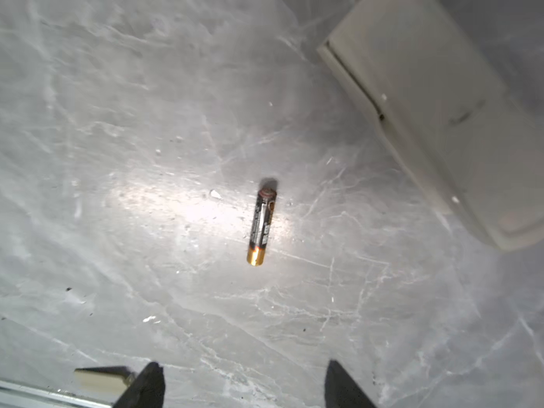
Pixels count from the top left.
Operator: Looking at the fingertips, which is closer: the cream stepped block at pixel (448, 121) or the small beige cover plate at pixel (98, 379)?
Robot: the cream stepped block
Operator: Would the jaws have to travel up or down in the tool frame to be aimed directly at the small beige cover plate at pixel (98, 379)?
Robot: down
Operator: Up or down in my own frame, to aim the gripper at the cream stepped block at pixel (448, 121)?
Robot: up
